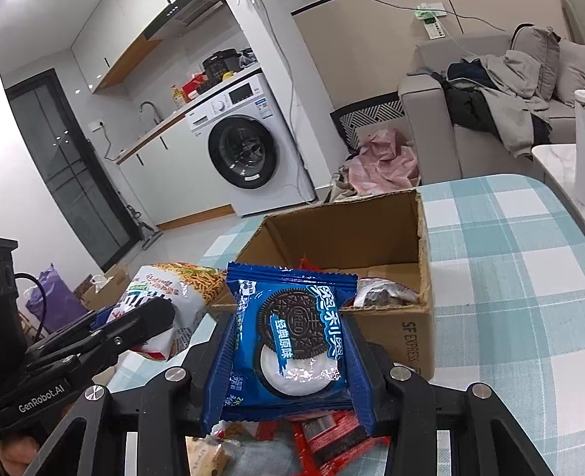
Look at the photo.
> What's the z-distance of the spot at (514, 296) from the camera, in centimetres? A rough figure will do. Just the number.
24
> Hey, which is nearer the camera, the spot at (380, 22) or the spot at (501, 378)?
spot at (501, 378)
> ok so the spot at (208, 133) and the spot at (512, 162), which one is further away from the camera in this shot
spot at (208, 133)
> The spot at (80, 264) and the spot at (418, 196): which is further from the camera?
spot at (80, 264)
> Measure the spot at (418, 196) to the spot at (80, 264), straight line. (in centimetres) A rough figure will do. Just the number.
207
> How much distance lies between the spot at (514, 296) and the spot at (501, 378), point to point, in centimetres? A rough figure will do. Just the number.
11
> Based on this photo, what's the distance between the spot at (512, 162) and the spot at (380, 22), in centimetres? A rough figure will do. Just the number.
134
